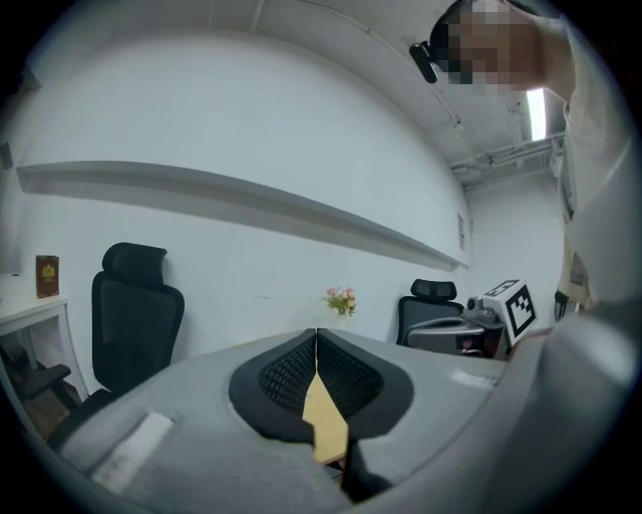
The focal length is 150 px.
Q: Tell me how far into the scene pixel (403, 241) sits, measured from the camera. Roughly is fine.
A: Approximately 124cm
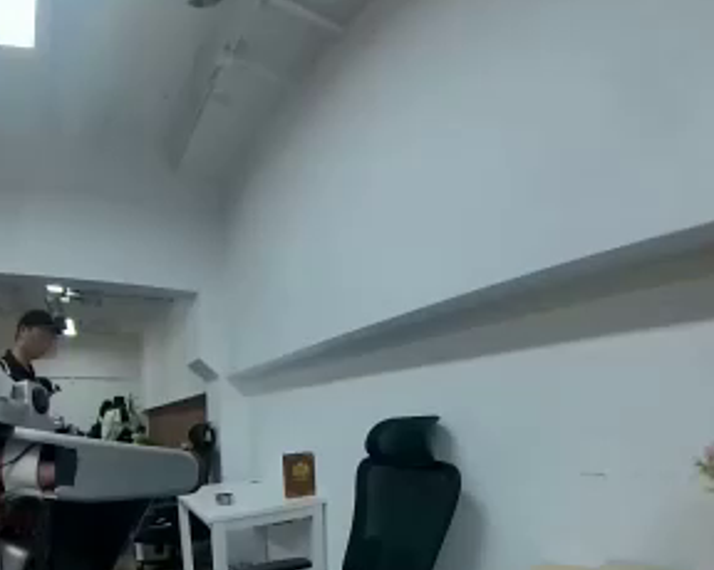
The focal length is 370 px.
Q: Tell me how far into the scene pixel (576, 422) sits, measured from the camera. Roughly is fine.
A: Approximately 87cm
